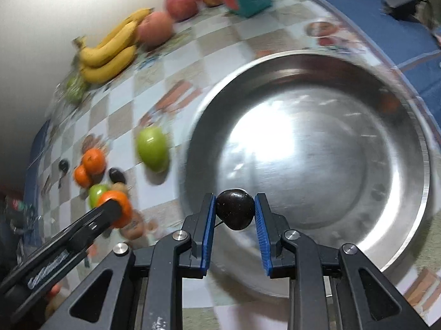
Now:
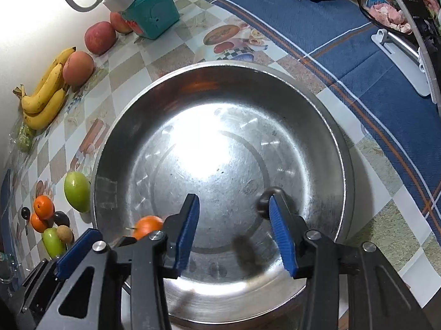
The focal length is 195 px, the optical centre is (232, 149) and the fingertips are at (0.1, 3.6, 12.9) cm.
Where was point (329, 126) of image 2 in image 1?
[419, 131]
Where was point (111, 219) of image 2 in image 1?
[200, 182]
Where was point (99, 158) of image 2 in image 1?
[198, 118]
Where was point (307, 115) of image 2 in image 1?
[401, 119]
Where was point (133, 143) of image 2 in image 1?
[233, 110]
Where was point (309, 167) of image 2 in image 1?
[398, 161]
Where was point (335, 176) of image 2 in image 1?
[418, 173]
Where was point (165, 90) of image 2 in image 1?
[276, 66]
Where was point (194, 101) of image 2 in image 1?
[301, 83]
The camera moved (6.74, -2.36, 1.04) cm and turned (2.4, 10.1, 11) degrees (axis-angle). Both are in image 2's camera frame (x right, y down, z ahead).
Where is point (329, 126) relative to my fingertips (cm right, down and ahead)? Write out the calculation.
Match in image 1: (419, 131)
Lens distortion: too large to triangulate
Estimated depth ≈ 12.9 cm
Right of the camera ≈ 7.1 cm
Down from the camera ≈ -1.7 cm
Offset = (right, down, depth) − fingertips = (7.1, -1.7, 12.9) − (0.1, 3.6, 12.9) = (7.0, -5.3, 0.0) cm
Between the fingers? no
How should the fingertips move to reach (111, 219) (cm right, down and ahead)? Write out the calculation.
Match in image 1: (200, 182)
Lens distortion: too large to triangulate
Estimated depth ≈ 16.0 cm
Right of the camera ≈ -12.2 cm
Down from the camera ≈ 7.1 cm
Offset = (right, down, depth) − fingertips = (-12.2, 7.1, 16.0) − (0.1, 3.6, 12.9) = (-12.3, 3.5, 3.1) cm
Between the fingers? no
